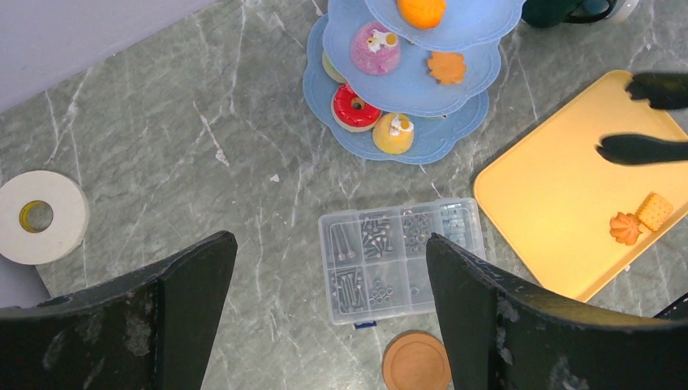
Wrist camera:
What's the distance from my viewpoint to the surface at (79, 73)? 19.0 inches
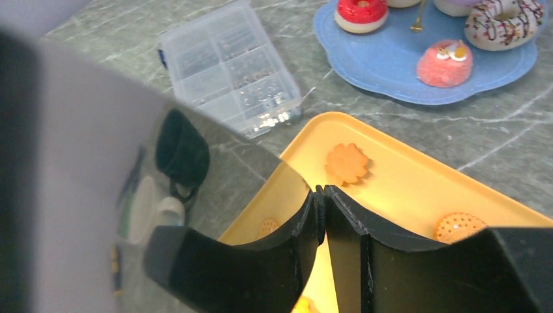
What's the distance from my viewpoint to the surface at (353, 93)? 13.6 inches
